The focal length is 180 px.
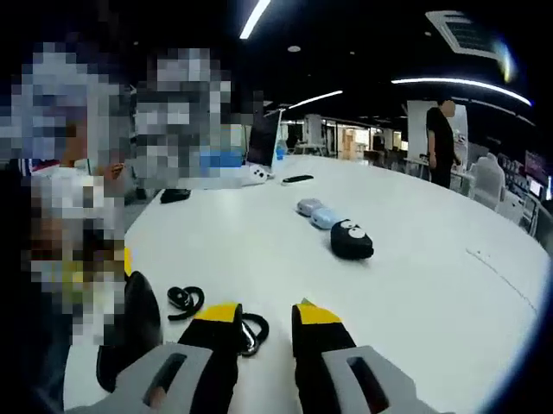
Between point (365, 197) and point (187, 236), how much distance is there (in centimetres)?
41.8

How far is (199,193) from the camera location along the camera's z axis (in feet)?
1.774

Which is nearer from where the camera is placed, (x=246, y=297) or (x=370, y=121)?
(x=246, y=297)

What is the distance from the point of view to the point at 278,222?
0.318 m

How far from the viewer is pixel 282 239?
26.8 centimetres

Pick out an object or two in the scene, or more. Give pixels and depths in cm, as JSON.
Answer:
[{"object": "earbud", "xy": [251, 332], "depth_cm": 12.6}]

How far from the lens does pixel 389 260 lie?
0.650ft

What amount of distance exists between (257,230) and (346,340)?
24.2 centimetres

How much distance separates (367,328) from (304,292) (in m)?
0.073

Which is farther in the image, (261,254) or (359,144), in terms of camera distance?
(359,144)

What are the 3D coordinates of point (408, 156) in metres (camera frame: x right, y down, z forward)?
(3.750, -1.674, 3.705)

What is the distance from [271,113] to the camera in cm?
62.8

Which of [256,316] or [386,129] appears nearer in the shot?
[256,316]

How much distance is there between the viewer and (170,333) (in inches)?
4.76

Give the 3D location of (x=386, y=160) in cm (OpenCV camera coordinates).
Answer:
(330.6, -162.7, 423.8)

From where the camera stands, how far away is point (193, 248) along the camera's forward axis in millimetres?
252

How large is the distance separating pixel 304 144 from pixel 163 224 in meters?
5.706

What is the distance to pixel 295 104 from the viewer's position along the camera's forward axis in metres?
4.990
